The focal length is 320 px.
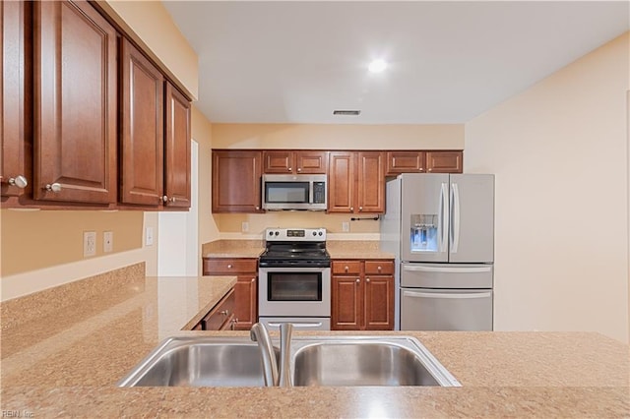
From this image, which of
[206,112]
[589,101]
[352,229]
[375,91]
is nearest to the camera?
[589,101]

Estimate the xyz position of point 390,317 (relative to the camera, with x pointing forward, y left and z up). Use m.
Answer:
(3.38, -0.80, -1.15)

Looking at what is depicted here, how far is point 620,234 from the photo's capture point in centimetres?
184

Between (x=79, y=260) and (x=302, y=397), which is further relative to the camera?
(x=79, y=260)

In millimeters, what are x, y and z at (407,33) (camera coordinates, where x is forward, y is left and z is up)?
(1844, -536, 1024)

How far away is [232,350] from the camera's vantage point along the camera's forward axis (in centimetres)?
112

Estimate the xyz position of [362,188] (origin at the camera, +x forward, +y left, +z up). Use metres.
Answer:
(3.72, -0.56, 0.25)

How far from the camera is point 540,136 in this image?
250 cm

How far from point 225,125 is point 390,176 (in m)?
2.03

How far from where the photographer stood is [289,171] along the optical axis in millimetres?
3701

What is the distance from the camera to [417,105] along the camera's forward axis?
10.2ft

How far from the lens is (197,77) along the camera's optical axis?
6.93 feet

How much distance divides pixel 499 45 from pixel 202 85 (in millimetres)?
2171

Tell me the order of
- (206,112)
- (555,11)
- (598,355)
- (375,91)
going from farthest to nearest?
(206,112) > (375,91) > (555,11) > (598,355)

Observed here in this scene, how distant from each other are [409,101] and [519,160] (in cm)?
109

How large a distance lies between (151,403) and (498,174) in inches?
132

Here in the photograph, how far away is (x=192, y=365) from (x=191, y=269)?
2.30 m

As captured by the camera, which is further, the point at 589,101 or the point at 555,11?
the point at 589,101

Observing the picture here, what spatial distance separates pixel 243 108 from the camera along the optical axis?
319cm

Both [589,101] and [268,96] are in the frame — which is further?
[268,96]

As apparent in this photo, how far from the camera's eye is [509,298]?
2.90 m

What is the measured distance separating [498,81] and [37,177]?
2.92 meters

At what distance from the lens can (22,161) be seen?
0.85 metres
